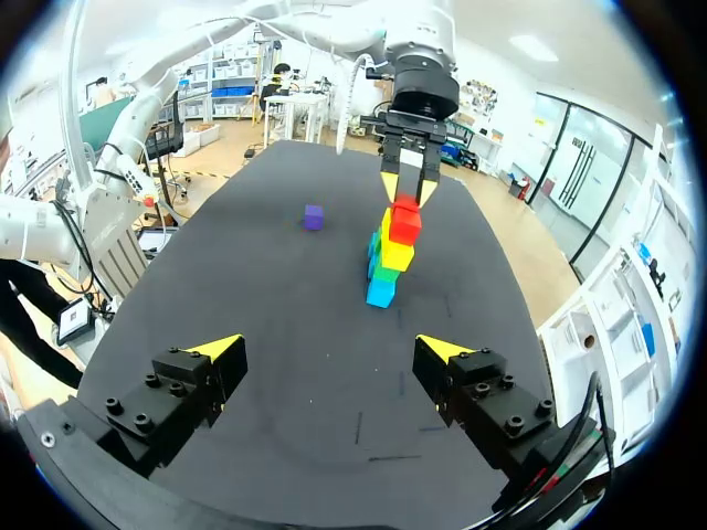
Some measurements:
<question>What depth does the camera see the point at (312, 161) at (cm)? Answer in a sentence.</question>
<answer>The distance between the lens and the point at (312, 161) is 61.4 cm.</answer>
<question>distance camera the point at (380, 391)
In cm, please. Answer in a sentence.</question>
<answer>Relative to the camera, the point at (380, 391) sits at a depth of 22.2 cm.</answer>
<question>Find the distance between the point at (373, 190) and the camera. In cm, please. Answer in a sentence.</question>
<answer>Measured from the camera, the point at (373, 190) is 54.5 cm away.</answer>
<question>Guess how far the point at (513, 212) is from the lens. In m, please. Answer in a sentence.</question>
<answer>The distance from the camera to the point at (513, 212) is 2.705 m.</answer>
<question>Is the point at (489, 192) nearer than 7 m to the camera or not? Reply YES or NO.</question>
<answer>YES</answer>
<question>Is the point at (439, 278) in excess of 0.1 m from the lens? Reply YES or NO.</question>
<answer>YES</answer>
